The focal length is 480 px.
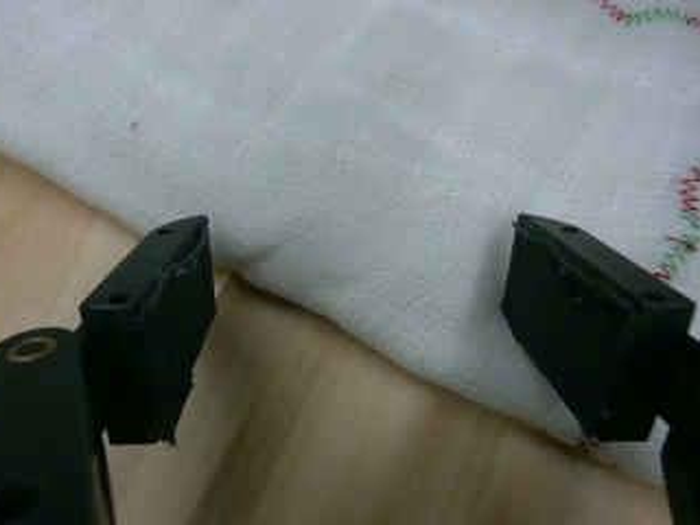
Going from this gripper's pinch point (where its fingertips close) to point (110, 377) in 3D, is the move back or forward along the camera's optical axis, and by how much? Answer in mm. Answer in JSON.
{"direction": "back", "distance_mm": 38}

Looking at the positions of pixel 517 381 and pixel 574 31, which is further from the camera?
pixel 574 31

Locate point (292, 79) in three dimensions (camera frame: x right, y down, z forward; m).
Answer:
(-0.017, -0.053, 0.136)

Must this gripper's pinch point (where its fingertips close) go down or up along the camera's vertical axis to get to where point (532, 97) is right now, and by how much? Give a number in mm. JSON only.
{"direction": "up", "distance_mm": 42}

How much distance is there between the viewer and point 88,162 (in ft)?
0.39

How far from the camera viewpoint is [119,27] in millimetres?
136

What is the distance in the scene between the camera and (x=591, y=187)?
0.12 m

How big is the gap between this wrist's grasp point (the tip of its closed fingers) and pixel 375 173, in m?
0.03

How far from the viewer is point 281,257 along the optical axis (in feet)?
0.35

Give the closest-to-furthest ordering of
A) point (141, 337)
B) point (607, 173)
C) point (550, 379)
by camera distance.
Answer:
point (141, 337)
point (550, 379)
point (607, 173)

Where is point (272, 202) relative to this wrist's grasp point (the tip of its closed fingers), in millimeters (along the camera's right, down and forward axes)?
(-18, -9, 1)

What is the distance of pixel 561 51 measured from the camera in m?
0.14

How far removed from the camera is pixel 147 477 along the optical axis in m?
0.11

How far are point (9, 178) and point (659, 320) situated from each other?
16.8cm

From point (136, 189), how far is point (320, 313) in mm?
55

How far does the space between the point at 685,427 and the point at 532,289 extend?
0.108 ft

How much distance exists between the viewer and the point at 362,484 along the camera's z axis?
118mm

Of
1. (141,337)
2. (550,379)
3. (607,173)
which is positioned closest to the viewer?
(141,337)

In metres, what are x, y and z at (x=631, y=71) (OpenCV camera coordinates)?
(0.082, -0.056, 0.143)

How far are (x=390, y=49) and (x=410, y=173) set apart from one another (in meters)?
0.04

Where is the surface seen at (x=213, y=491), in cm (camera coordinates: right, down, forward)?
(-3.4, 5.7, 11.7)

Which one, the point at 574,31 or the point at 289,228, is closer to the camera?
the point at 289,228

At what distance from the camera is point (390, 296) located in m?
0.10

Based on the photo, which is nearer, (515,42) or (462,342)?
(462,342)

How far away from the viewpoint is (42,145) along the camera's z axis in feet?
0.42

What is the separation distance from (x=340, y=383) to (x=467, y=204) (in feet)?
0.17

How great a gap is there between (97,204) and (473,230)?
9.4cm
